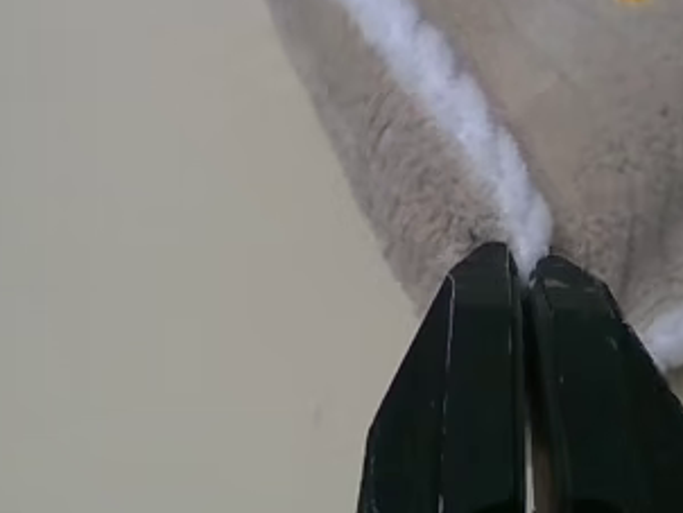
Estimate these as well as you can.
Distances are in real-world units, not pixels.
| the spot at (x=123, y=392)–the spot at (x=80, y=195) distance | 4.4 centimetres. |
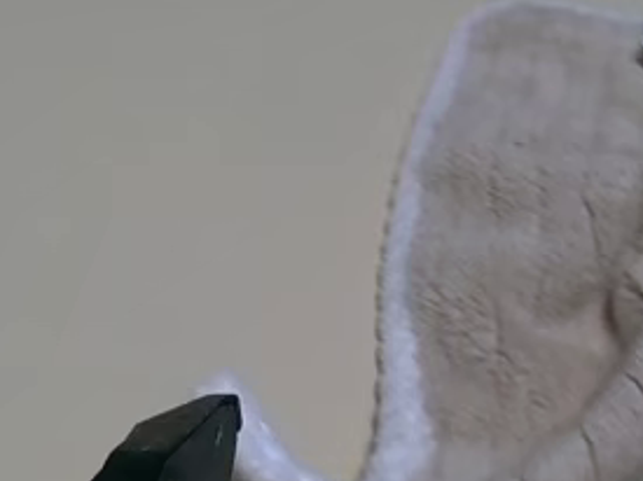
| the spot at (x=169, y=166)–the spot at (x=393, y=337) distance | 9.7 centimetres. |
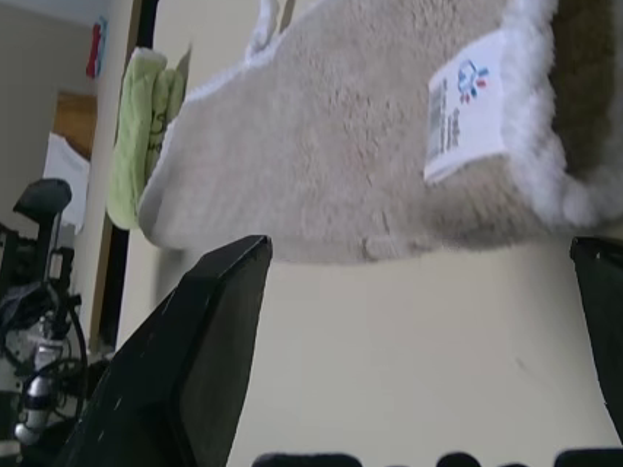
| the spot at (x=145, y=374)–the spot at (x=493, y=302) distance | 9.4 centimetres. |
